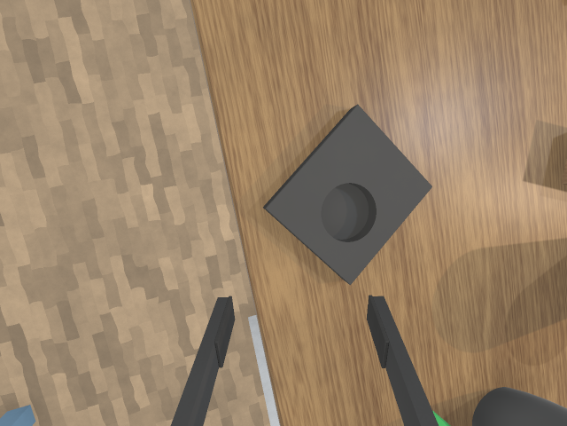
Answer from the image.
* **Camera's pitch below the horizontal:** 77°
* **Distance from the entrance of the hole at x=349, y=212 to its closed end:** 0.012 metres
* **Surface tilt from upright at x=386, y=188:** 90°
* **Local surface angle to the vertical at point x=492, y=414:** 17°
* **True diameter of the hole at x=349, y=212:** 0.044 metres
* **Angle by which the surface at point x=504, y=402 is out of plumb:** 17°
